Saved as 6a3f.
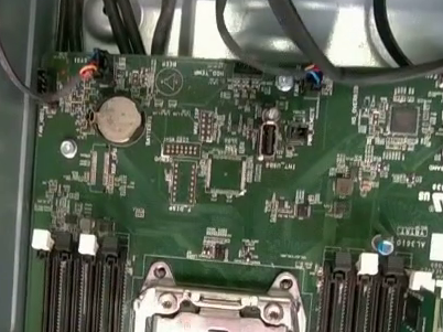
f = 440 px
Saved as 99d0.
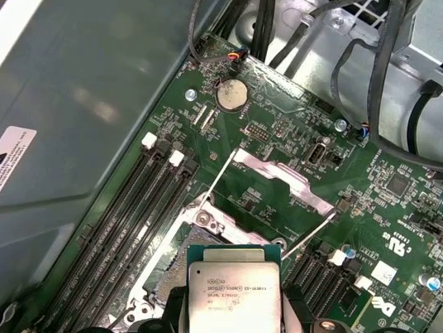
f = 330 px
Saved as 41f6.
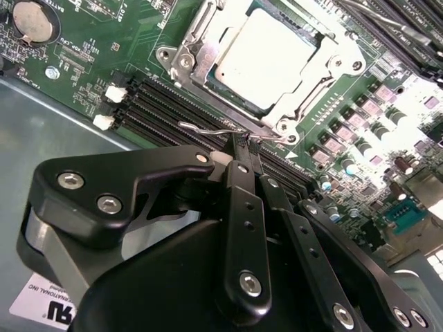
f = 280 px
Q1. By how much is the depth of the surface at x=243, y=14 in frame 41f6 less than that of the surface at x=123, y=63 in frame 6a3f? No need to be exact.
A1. 0.06 meters.

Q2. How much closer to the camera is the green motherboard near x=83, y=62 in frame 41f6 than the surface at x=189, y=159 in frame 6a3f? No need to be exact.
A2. 0.03 meters.

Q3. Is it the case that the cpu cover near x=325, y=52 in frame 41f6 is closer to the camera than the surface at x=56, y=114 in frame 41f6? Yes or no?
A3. Yes.

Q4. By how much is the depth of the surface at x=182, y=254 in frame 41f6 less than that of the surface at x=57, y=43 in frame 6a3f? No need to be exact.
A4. 0.13 meters.

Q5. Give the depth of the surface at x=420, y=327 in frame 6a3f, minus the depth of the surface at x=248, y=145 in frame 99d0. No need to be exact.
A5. -0.05 meters.

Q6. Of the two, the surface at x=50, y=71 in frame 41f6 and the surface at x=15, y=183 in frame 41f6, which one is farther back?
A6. The surface at x=15, y=183 in frame 41f6.

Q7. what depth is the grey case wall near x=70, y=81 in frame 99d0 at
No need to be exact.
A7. 0.12 meters.

